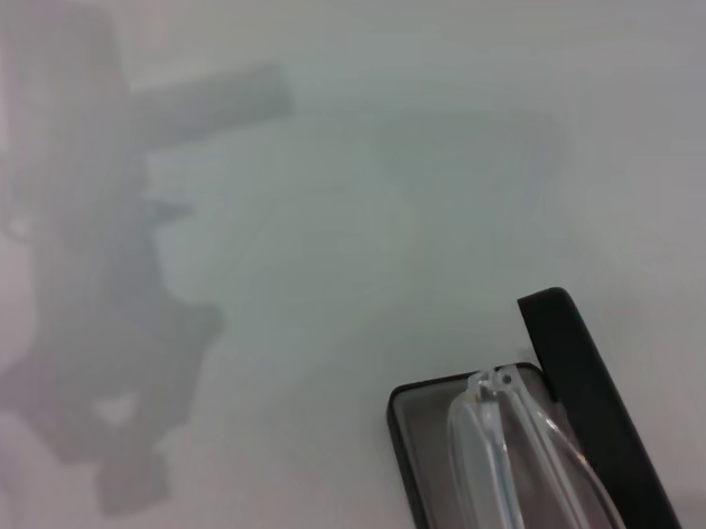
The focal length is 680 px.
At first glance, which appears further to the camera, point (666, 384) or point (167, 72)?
point (167, 72)

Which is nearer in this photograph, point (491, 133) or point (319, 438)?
point (319, 438)

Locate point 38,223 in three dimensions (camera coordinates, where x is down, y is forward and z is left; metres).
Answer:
(-0.020, 0.330, 0.151)

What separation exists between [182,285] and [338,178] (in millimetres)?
100

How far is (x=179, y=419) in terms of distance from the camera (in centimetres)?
28.1

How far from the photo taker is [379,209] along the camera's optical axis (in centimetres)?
34.9

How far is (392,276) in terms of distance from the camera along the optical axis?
32.5cm

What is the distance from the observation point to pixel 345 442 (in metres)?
0.28

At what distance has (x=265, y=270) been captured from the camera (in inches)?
12.73

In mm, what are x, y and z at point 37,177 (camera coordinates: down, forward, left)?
(-44, 346, 158)

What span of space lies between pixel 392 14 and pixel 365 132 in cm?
10.5

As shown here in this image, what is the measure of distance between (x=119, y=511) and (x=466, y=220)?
207mm

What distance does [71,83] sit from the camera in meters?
0.38

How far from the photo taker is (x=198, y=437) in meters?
0.28

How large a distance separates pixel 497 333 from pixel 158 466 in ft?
0.51

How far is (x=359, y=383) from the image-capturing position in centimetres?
29.4

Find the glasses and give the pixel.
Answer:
(520, 444)
